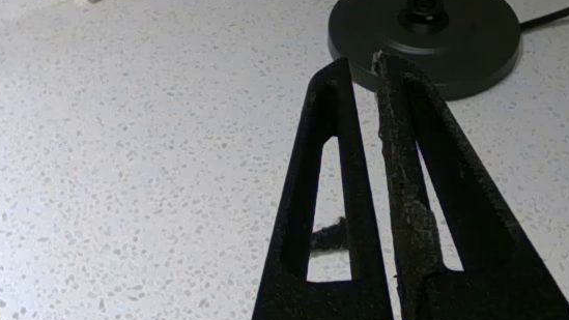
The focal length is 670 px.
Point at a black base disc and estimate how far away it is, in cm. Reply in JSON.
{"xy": [428, 17], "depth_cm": 47.0}
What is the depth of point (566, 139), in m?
0.419
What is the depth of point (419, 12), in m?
0.472
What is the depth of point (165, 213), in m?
0.395
